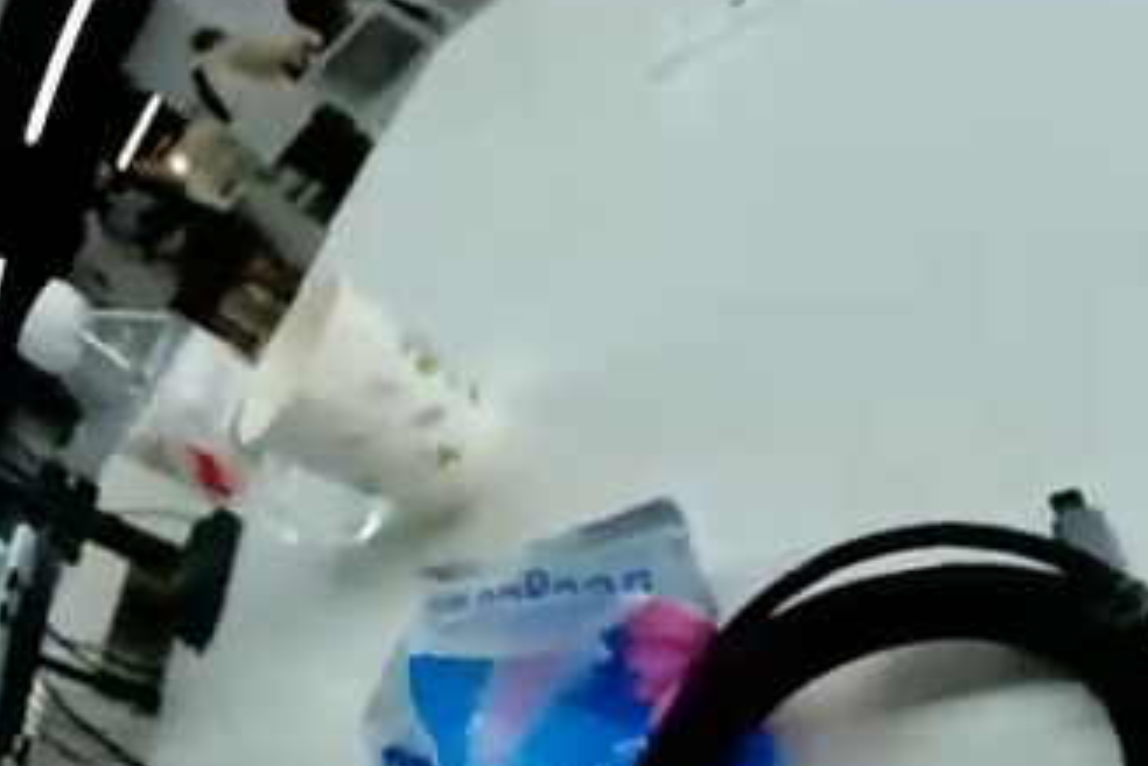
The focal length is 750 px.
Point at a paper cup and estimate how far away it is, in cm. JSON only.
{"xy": [351, 400], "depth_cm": 22.2}
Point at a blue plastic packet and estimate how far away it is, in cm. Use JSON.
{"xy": [540, 666], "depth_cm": 15.9}
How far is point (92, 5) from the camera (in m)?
2.85
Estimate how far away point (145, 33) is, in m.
3.38
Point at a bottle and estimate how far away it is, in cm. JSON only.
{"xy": [159, 386], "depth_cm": 23.7}
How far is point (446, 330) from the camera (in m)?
0.36
